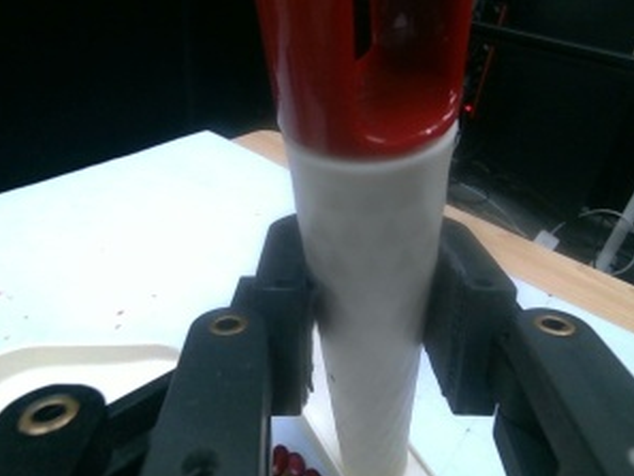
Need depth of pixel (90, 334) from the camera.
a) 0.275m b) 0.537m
a) 0.275m
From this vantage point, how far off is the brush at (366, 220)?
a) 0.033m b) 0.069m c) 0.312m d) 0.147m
b) 0.069m
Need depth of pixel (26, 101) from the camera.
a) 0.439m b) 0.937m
b) 0.937m
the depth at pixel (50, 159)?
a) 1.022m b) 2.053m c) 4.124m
a) 1.022m
